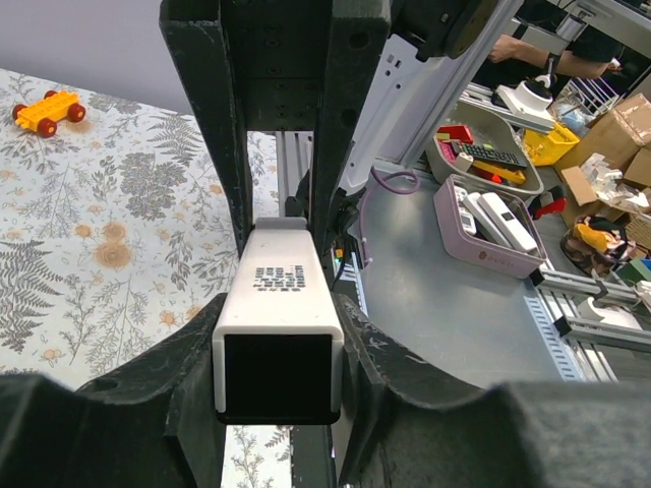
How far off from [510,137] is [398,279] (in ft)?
2.078

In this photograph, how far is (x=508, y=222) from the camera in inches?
33.94

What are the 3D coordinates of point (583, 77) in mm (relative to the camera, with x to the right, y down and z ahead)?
(817, -529, 1452)

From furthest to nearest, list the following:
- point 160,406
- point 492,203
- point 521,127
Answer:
point 521,127 → point 492,203 → point 160,406

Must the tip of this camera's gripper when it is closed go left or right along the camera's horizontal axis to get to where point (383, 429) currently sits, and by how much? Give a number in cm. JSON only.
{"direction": "right", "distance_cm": 2.3}

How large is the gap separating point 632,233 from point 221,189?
307.8 centimetres

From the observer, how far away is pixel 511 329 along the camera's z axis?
0.757 meters

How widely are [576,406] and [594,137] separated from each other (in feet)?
12.233

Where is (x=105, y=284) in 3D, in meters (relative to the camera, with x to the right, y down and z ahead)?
(-0.276, 0.050, 0.526)

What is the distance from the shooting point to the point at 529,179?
1.034 m

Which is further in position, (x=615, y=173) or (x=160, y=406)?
(x=615, y=173)

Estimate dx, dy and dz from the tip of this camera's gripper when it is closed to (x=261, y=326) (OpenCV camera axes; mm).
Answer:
(0, -2, -55)

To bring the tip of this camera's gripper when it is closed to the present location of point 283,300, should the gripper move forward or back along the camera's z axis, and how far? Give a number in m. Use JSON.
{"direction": "back", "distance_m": 0.041}

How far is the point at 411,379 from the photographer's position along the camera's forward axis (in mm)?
77

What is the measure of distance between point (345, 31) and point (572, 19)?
1016 mm

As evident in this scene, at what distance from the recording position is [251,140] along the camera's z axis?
0.842 meters

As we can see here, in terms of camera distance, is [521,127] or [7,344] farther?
[521,127]

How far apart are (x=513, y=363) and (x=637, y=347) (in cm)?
32.3

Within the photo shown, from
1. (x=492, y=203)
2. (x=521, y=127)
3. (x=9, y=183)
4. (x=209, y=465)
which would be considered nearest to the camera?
(x=209, y=465)

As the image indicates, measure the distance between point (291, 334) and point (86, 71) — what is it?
86.3cm

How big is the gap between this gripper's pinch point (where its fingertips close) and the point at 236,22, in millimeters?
107

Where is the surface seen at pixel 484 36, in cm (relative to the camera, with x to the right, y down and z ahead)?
(27.6, -36.4, 78.7)

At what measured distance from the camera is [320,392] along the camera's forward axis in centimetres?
9.5

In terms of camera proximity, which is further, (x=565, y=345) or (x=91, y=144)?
(x=565, y=345)

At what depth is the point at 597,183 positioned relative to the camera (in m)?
2.946

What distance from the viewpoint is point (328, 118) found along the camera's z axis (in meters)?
0.180

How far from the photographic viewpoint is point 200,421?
0.257ft
